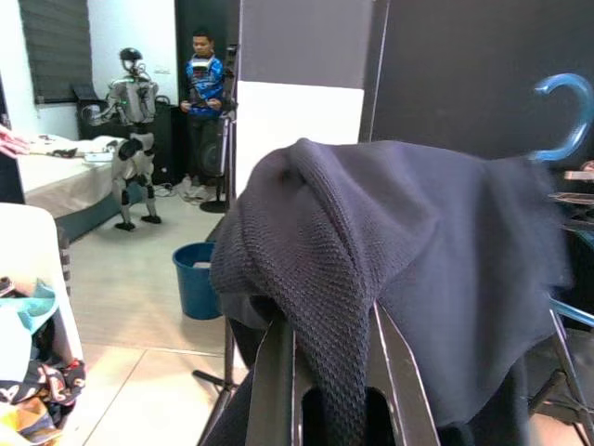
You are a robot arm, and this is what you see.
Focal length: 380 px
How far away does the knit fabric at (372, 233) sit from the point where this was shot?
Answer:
Maybe 9.3 centimetres.
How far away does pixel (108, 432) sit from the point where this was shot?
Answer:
Maybe 106.2 centimetres.
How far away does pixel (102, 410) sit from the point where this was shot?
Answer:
Maybe 112.7 centimetres.
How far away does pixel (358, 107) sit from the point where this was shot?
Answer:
Maybe 103.8 centimetres.
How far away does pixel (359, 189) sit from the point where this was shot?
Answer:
Maybe 11.0 centimetres.
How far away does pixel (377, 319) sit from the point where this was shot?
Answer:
Maybe 7.4 centimetres.
